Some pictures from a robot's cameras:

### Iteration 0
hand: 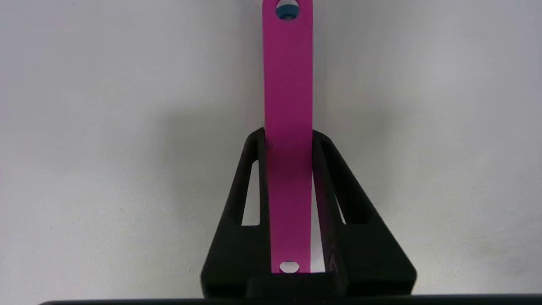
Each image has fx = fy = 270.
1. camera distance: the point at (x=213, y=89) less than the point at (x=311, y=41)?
no
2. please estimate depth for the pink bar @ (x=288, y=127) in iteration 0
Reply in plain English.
Close to 4 inches.
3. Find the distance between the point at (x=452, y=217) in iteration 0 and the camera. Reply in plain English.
5 inches.

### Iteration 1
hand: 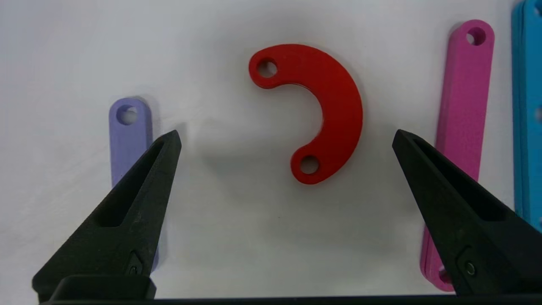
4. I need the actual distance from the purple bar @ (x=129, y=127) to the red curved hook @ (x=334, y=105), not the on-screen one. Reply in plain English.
I get 4 inches.
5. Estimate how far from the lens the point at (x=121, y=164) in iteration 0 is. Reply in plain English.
Close to 5 inches.
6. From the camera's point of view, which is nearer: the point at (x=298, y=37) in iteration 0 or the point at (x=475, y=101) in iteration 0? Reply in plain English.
The nearer one is the point at (x=298, y=37) in iteration 0.
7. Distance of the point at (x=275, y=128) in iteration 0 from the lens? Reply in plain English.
4 inches.
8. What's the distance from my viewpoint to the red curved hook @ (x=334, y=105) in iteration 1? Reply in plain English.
Its depth is about 5 inches.
